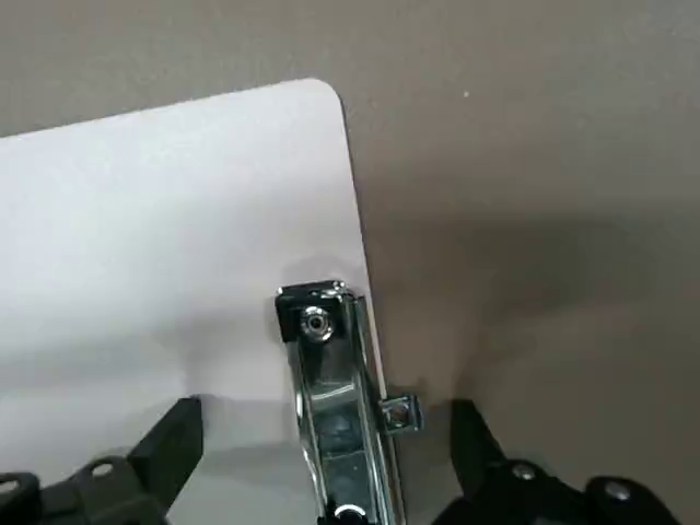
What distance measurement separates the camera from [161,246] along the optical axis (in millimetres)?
139

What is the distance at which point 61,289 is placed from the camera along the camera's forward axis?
0.143 meters

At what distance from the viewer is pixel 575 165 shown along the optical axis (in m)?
0.127

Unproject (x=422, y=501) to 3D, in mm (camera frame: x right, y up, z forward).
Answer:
(25, -82, 149)

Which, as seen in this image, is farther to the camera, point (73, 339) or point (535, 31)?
point (73, 339)

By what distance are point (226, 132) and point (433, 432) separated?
119 millimetres

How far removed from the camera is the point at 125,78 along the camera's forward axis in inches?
5.15

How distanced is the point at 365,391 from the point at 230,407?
0.164ft

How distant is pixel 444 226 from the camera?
0.132 m

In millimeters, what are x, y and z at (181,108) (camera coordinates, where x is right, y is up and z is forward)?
(-53, 50, 131)

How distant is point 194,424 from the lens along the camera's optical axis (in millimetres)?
133

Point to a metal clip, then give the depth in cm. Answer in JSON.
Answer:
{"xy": [339, 404], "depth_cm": 13.2}

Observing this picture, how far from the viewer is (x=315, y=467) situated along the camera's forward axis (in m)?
0.136

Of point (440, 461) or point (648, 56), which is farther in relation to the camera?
point (440, 461)

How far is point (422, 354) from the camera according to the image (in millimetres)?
140

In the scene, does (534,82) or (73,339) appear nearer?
(534,82)

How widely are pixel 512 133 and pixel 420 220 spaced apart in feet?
0.122

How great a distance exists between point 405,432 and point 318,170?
8.8 centimetres
